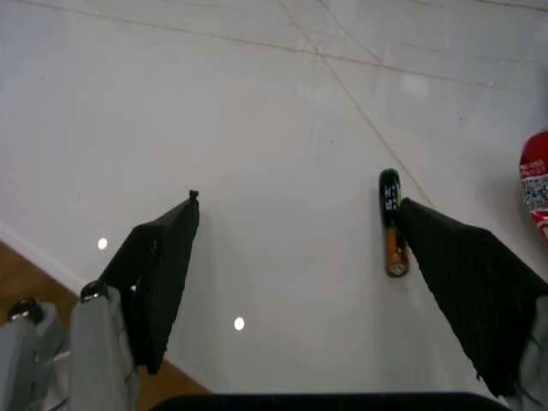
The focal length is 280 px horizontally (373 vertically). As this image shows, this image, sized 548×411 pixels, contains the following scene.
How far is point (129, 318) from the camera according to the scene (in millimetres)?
82
